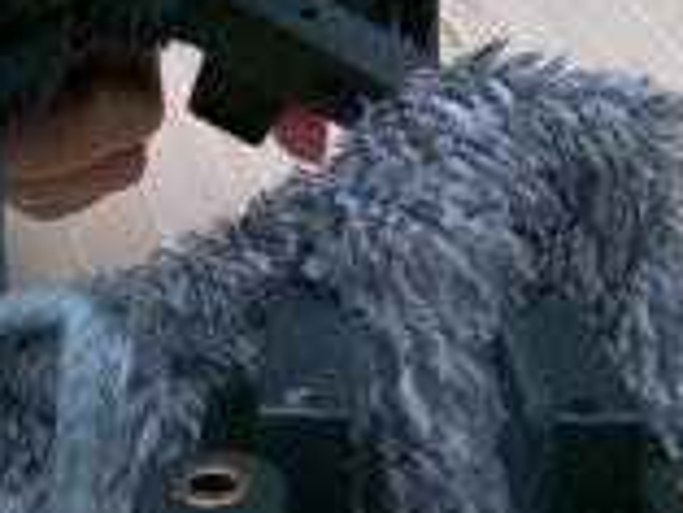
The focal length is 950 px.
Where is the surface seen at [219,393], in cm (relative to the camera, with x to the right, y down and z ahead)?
(-1.1, 1.3, 8.8)

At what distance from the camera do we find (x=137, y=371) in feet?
0.303

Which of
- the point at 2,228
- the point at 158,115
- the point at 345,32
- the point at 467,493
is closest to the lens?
the point at 467,493

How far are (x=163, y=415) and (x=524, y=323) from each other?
35mm

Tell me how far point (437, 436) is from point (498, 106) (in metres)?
0.036

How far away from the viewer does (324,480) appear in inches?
2.83

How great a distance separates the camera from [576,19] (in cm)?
45.8

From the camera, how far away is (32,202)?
0.665 feet

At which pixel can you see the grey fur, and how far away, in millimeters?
(485, 245), 91 millimeters

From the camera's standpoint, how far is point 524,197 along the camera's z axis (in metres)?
0.094

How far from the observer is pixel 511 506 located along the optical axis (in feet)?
0.264

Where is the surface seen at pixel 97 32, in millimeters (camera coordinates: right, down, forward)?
(-41, -37, 156)

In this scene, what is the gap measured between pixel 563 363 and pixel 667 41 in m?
0.414

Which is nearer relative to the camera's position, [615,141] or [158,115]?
[615,141]

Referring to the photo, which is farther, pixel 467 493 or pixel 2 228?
pixel 2 228

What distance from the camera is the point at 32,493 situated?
0.309 feet

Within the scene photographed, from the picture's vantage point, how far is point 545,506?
73mm

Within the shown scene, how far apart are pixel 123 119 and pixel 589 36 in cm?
31.0
